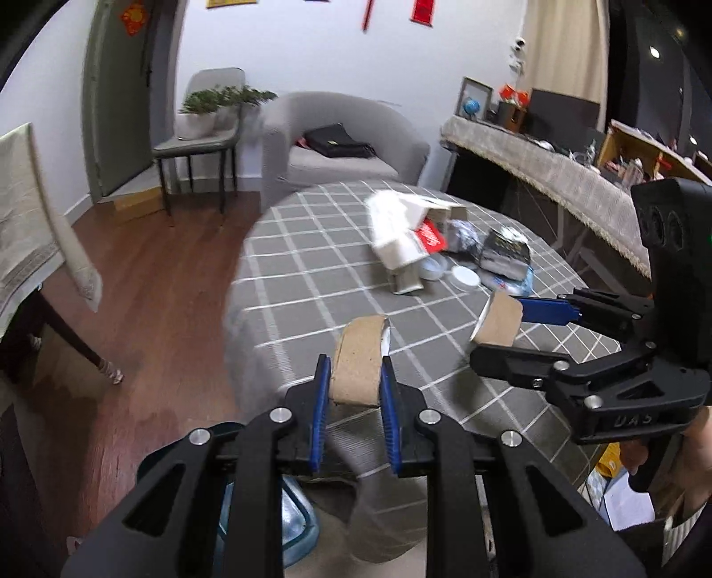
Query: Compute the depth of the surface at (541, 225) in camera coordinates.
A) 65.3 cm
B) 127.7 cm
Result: B
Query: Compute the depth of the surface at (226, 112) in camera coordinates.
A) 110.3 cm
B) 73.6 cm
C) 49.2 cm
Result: A
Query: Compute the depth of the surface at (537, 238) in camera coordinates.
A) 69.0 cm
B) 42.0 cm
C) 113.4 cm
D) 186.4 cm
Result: B
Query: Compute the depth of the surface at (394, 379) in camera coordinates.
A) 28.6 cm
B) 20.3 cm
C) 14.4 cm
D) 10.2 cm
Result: D
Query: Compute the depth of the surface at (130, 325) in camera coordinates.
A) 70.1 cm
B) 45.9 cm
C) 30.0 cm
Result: A
